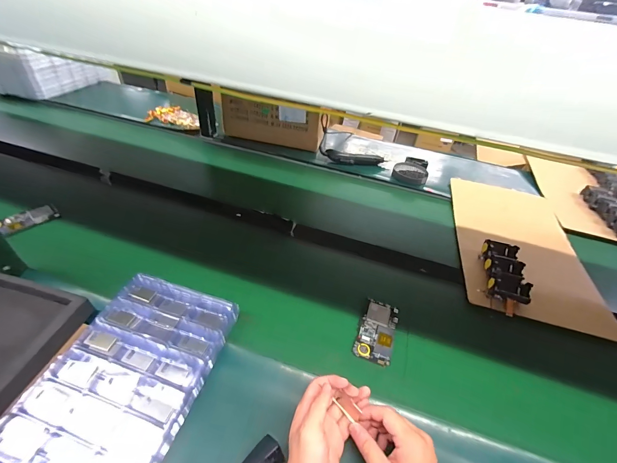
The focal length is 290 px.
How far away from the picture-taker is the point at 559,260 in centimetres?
73.1

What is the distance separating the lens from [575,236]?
0.868m

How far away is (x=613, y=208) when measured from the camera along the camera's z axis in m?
0.862

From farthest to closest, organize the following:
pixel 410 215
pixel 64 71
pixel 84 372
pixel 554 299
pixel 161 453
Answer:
pixel 64 71
pixel 410 215
pixel 554 299
pixel 84 372
pixel 161 453

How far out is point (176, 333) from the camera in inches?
18.86

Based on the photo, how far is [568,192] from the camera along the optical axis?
99.7cm

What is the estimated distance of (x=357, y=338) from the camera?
1.738ft

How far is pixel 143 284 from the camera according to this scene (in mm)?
543

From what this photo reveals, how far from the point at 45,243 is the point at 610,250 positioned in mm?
1438

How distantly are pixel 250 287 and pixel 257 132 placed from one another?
0.528 meters

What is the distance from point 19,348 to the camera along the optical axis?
430 millimetres

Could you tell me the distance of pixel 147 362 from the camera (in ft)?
1.484

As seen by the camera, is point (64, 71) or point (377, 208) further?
point (64, 71)

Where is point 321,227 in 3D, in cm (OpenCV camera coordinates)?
(4.5, -1.2, 102.4)

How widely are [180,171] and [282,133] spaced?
358 mm

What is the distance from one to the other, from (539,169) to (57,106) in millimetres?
2023

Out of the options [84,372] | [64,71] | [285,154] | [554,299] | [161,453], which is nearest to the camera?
[161,453]

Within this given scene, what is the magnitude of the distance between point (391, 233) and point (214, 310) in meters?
0.636

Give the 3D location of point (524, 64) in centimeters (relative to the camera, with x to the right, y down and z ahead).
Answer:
(122.0, -94.0, 166.2)

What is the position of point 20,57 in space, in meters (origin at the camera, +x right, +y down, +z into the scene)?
(-1.004, -0.605, 1.027)

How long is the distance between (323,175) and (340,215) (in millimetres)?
143

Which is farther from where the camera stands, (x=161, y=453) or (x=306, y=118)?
(x=306, y=118)

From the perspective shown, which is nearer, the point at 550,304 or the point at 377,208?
the point at 550,304
